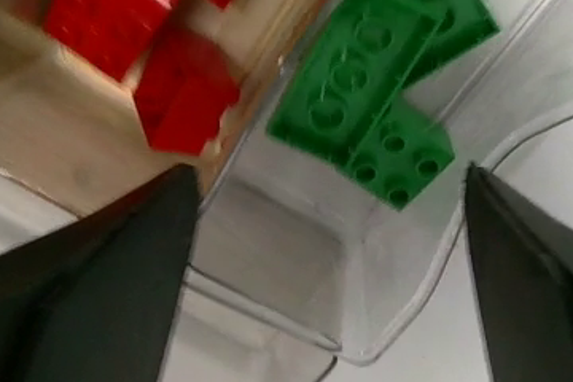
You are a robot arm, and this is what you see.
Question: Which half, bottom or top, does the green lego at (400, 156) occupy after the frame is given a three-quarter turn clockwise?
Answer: Top.

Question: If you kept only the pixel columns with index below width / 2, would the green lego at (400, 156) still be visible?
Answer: No.

